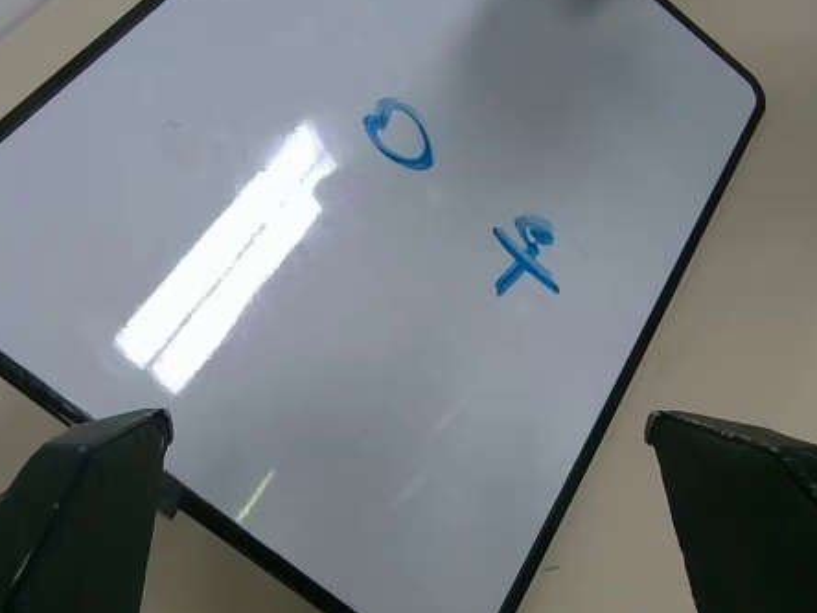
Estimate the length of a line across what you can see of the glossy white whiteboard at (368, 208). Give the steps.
Actual span ~ 18.2 cm
Edge pixels: (129, 33), (615, 389)
Apparent span = sqrt((615 - 129)**2 + (389 - 33)**2) = 602 px
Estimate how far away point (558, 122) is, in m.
0.252
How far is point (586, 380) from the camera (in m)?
0.227
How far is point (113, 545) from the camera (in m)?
0.082
